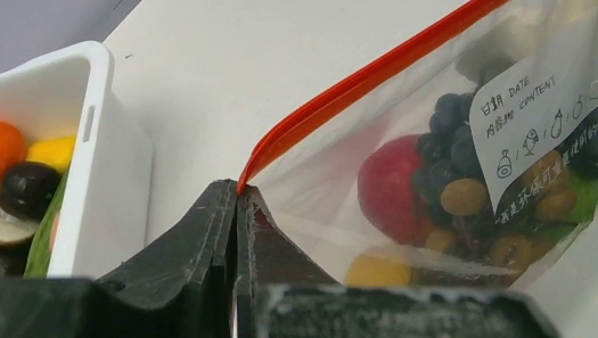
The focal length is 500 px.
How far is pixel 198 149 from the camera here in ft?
1.779

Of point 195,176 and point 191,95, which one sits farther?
point 191,95

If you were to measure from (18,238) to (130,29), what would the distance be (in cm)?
34.5

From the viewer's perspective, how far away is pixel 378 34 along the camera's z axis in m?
0.545

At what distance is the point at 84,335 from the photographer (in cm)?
3.4

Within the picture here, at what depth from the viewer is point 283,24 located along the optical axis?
0.598 metres

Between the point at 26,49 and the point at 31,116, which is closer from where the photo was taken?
the point at 31,116

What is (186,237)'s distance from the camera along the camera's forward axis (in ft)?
0.316

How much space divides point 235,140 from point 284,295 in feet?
1.661

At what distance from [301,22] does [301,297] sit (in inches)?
23.13

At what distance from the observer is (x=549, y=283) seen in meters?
0.385

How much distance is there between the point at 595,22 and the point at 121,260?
1.272ft

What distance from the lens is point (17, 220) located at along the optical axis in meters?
0.495

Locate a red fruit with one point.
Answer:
[391, 190]

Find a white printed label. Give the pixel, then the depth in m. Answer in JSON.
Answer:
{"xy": [540, 114], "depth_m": 0.234}

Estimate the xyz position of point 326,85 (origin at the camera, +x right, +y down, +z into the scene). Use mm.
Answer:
(28, -90, 534)

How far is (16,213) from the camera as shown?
48.4 centimetres

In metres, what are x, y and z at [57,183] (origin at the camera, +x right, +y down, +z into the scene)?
(-0.257, 0.016, 0.506)

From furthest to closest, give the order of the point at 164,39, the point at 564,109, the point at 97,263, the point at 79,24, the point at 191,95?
the point at 79,24 → the point at 164,39 → the point at 191,95 → the point at 97,263 → the point at 564,109
